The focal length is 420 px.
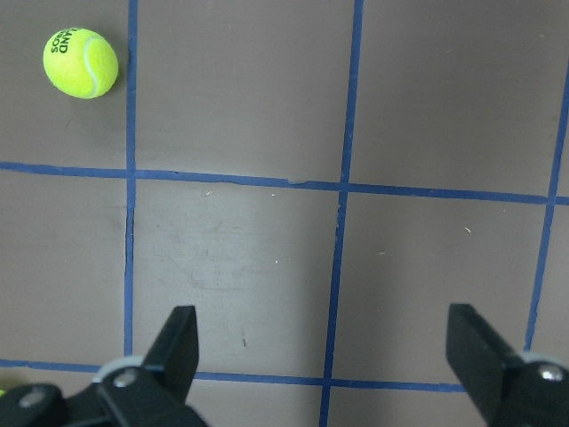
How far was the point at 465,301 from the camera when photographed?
0.490 m

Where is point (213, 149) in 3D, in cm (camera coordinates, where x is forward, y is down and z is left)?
(45.9, -7.0, 8.6)

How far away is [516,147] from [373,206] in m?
0.173

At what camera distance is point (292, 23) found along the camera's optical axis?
443 mm

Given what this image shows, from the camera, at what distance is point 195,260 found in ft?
1.565

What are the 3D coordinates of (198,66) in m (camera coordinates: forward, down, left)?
(0.447, -0.157, 0.100)

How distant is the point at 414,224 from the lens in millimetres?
476

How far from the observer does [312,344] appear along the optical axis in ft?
1.621

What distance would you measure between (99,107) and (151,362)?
16.24 inches

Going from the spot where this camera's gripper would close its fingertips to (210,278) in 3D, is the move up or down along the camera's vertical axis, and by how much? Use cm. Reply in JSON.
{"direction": "down", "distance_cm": 3.8}

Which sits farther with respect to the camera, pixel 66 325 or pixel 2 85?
pixel 66 325

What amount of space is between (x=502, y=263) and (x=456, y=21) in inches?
10.90

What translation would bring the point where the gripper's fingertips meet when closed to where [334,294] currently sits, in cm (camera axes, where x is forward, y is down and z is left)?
(32.7, 5.8, -3.9)

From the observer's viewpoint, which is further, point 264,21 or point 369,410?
point 369,410

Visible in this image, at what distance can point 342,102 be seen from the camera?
0.455 metres

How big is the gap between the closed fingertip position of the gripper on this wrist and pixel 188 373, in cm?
5.3

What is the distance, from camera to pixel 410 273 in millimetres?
484

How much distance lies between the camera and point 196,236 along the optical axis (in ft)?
1.552

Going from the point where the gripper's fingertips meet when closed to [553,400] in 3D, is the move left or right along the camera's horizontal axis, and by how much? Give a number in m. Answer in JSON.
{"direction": "right", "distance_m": 0.045}

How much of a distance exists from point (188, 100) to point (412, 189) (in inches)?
10.56

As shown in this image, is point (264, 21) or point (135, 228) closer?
point (264, 21)

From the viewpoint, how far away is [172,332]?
0.123m

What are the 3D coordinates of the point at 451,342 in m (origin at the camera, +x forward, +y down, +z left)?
(0.141, 0.044, -0.054)

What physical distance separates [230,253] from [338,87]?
0.722 ft

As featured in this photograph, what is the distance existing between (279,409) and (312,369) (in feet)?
0.214

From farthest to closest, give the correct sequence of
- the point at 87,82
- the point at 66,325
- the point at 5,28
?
1. the point at 66,325
2. the point at 5,28
3. the point at 87,82

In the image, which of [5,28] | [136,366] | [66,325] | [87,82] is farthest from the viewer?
[66,325]
